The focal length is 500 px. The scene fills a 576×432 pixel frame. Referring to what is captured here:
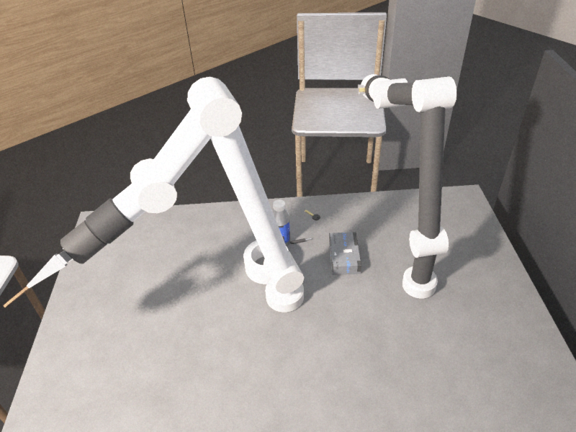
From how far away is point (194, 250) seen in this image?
132.6cm

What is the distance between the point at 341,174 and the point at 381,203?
4.601 ft

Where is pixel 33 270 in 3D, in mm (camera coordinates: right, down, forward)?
(-1202, 257, 2367)

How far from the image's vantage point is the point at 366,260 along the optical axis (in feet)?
4.195

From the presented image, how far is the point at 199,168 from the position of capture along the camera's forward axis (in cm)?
291.2

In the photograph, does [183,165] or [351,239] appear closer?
[183,165]

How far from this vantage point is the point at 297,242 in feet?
4.351

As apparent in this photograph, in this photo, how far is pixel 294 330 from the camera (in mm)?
1129

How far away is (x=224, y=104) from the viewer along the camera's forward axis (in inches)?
30.23

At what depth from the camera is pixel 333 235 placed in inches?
51.31

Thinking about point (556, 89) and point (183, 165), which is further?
point (556, 89)

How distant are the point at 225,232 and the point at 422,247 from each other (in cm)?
54.6

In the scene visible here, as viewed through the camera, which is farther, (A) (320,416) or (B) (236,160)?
(A) (320,416)

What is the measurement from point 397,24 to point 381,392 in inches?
70.43

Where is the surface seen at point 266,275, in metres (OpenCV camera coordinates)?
(-0.051, 0.144, 1.211)

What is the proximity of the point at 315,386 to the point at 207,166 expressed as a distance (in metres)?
2.070

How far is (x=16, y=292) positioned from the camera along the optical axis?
2270 millimetres
